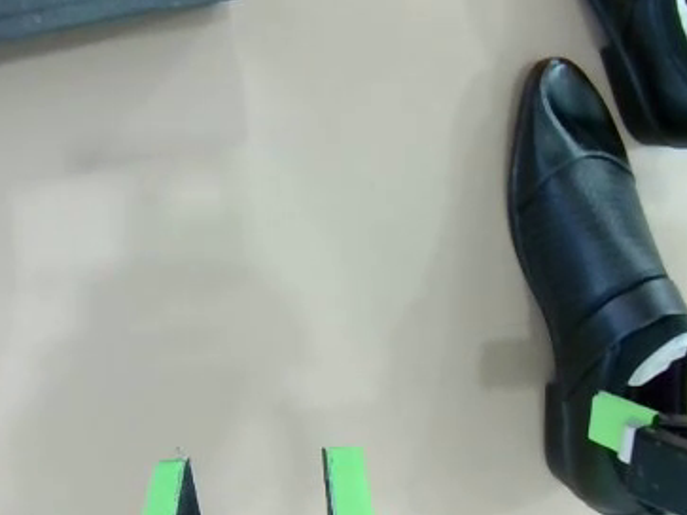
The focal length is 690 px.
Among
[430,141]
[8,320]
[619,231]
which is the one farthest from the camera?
[430,141]

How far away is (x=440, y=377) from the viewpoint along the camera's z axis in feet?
1.35

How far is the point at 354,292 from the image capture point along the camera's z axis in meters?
0.39

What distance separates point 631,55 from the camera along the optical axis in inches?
15.59

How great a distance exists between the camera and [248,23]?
36.7cm

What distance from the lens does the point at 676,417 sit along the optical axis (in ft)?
0.90

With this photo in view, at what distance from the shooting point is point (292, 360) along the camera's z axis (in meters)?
0.38

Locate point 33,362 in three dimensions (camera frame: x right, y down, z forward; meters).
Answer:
(-0.167, 0.056, 0.343)

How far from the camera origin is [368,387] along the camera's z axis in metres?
0.40

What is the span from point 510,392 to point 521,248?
9.2cm

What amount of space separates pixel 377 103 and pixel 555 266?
0.14 meters

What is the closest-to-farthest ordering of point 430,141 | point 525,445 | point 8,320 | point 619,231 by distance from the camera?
point 8,320 < point 619,231 < point 430,141 < point 525,445

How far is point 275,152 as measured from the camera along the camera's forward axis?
37.5cm

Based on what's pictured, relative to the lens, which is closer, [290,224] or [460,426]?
[290,224]

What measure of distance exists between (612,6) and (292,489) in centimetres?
35.4

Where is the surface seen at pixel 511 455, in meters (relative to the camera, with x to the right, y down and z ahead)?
(0.112, 0.127, 0.428)

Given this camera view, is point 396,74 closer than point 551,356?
Yes

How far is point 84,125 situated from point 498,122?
24.3 centimetres

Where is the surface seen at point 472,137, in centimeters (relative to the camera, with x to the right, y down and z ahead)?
(7.8, -7.2, 40.8)

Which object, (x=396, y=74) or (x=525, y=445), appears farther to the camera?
(x=525, y=445)

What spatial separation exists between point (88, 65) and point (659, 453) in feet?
1.10

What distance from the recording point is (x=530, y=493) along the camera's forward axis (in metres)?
0.43

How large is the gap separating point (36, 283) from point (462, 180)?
0.25 meters
